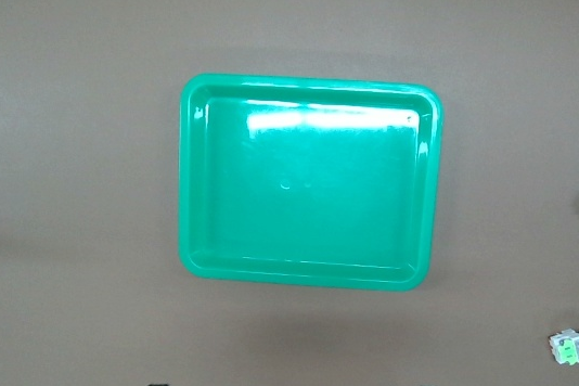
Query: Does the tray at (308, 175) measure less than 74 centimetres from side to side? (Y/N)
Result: Y
